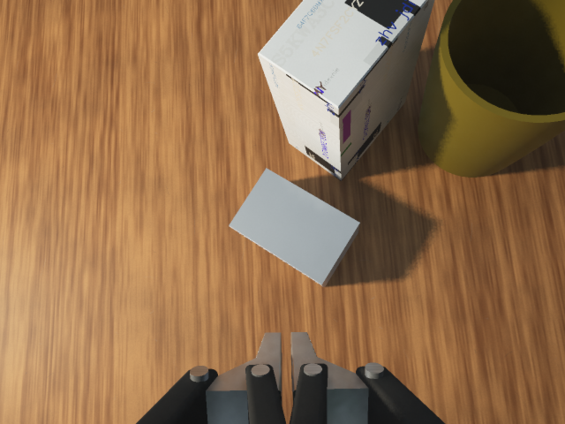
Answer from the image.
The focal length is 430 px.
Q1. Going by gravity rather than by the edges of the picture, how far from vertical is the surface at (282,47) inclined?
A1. 90 deg

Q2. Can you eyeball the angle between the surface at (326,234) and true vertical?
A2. 90 deg

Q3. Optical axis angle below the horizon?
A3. 75 deg

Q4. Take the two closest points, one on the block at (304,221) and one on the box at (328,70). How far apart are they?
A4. 0.028 m

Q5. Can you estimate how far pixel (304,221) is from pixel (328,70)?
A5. 0.108 m

